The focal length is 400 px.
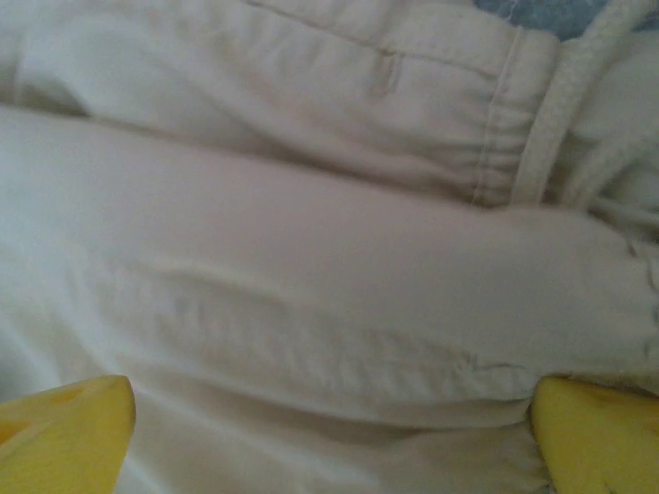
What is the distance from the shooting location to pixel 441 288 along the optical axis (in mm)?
93

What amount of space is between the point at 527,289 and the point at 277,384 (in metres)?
0.069

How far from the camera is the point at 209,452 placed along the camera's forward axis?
13.1 cm

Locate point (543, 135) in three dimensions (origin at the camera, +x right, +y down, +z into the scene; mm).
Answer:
(45, -23, 85)

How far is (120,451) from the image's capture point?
0.290 ft

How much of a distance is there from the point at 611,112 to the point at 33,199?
0.175 meters

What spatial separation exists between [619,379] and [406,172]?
2.54 inches

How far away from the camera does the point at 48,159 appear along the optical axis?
137mm

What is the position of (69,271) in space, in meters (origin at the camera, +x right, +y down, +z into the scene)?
(-0.095, 0.010, 0.143)

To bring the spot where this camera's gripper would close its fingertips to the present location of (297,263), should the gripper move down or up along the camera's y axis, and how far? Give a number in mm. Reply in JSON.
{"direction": "up", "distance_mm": 30}

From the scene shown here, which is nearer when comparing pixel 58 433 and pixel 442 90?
pixel 58 433

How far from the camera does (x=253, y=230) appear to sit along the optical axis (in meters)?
0.110

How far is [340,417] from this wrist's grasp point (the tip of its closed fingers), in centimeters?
2.1

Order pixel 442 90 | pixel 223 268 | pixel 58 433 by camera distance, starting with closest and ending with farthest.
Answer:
pixel 58 433 < pixel 442 90 < pixel 223 268

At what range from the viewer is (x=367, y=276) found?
0.325 ft

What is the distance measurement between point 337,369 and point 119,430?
52 millimetres

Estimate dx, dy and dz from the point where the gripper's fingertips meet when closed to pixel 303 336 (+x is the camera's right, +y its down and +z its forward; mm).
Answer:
(-9, -10, 17)

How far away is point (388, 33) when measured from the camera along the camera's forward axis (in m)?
0.097

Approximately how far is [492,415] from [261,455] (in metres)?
0.069

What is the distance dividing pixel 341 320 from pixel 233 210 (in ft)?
0.140

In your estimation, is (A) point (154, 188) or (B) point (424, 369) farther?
(A) point (154, 188)

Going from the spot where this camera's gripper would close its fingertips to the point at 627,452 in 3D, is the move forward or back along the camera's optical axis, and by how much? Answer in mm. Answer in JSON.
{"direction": "back", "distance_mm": 28}

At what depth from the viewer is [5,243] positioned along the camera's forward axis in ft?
0.517

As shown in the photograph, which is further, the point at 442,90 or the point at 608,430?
the point at 442,90

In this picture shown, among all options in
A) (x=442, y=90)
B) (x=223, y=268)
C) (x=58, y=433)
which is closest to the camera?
(x=58, y=433)

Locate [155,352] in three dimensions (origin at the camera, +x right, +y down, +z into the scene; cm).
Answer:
(-5.6, 3.4, 12.6)

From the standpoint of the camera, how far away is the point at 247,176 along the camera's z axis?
112 millimetres
